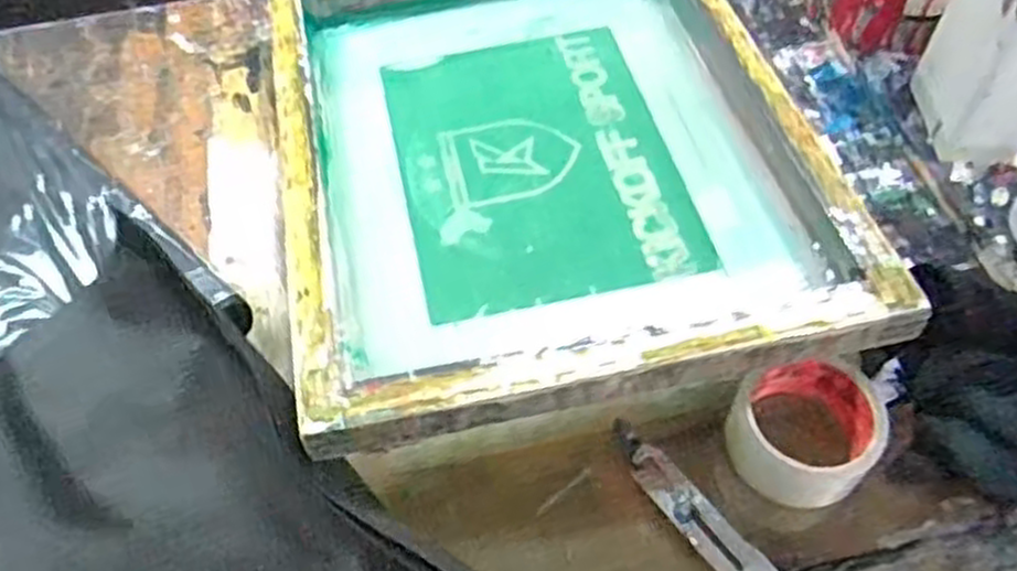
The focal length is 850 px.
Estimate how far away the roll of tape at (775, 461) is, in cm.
56.2
